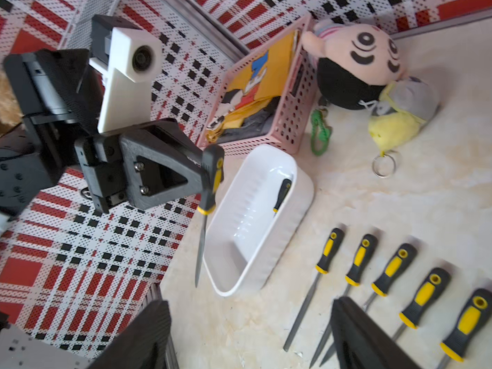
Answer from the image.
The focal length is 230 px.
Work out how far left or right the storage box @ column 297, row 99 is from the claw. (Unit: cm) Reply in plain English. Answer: The side-to-side move that centers the gripper on the storage box @ column 297, row 99 is 9.3 centimetres right.
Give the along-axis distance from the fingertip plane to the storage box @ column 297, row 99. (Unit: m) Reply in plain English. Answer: The approach depth from the fingertips to the storage box @ column 297, row 99 is about 0.404 metres.
